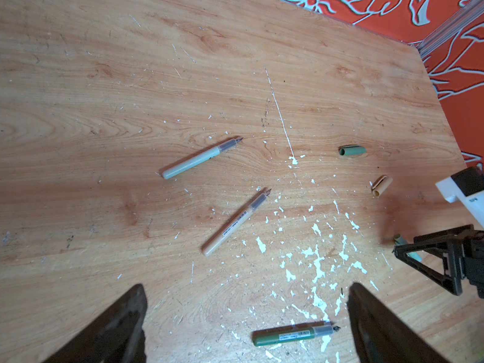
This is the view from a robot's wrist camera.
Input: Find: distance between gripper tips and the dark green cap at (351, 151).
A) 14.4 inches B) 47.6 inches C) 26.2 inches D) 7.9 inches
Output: A) 14.4 inches
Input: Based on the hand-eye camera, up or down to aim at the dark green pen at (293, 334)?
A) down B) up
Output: A) down
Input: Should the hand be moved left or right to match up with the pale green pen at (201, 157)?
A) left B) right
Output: A) left
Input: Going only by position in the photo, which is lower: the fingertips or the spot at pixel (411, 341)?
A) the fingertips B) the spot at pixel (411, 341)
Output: B) the spot at pixel (411, 341)
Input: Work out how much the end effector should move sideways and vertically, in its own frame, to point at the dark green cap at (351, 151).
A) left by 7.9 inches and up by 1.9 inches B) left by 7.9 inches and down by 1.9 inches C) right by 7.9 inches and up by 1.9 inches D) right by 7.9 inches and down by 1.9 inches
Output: D) right by 7.9 inches and down by 1.9 inches
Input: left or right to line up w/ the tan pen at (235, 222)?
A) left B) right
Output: A) left
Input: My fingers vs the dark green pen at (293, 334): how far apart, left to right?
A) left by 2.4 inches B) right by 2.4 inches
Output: B) right by 2.4 inches
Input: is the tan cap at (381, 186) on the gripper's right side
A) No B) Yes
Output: B) Yes
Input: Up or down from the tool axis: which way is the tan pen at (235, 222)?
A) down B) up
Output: A) down
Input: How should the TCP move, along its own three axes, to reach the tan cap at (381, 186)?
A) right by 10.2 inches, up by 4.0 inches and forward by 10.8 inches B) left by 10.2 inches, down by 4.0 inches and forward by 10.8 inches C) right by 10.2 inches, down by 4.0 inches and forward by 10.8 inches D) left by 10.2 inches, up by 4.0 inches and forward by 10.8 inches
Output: C) right by 10.2 inches, down by 4.0 inches and forward by 10.8 inches
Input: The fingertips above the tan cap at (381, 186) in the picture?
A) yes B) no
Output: B) no
